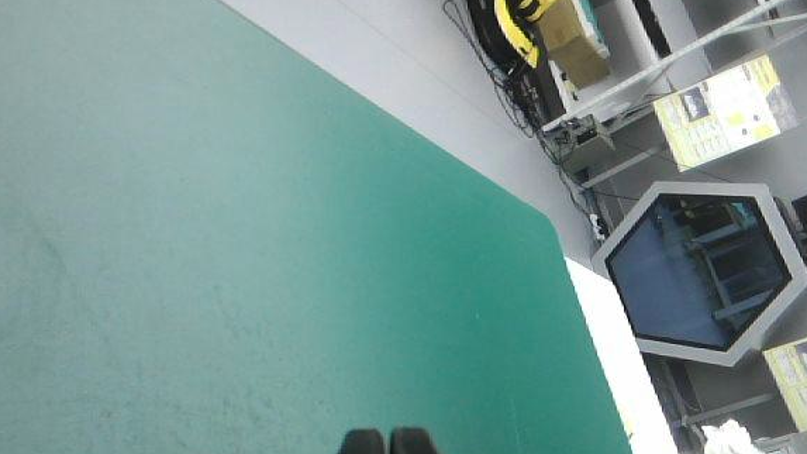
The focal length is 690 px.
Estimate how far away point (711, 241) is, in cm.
408.5
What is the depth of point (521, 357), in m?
0.738
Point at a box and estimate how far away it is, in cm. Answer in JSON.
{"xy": [575, 45], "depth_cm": 438.2}
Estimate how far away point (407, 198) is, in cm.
67.3
